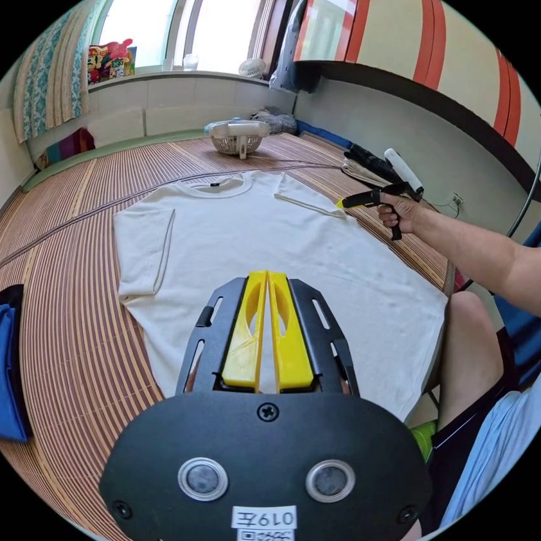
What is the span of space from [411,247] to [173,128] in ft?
6.736

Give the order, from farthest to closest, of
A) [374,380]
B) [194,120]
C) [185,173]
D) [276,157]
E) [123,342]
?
[194,120] > [276,157] > [185,173] > [374,380] > [123,342]

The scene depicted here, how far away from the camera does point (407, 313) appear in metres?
0.382

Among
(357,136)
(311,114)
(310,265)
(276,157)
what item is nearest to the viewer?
(310,265)

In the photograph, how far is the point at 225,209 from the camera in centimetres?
46.9

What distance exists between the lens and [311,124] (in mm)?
1826

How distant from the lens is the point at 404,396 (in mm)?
250

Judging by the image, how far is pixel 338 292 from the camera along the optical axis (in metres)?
0.377

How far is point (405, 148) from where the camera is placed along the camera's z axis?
4.078ft

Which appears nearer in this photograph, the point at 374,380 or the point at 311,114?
the point at 374,380

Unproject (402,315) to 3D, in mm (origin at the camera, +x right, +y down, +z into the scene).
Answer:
(332, 109, 377)

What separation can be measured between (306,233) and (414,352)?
0.405m

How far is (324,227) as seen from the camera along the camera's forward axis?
519 millimetres

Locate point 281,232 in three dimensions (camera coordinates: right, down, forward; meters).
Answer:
(0.027, -0.098, 0.458)

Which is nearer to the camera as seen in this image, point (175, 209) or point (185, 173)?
point (175, 209)

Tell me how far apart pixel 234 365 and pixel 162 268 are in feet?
1.004

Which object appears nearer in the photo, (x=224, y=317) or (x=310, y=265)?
(x=224, y=317)

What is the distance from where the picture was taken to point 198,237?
0.380m

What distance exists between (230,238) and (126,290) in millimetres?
241

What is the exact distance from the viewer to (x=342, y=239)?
1.642ft

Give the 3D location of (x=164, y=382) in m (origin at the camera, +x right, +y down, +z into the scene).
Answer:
(-0.142, 0.152, 0.191)

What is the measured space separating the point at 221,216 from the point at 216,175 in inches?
11.85

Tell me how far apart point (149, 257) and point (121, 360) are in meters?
0.200
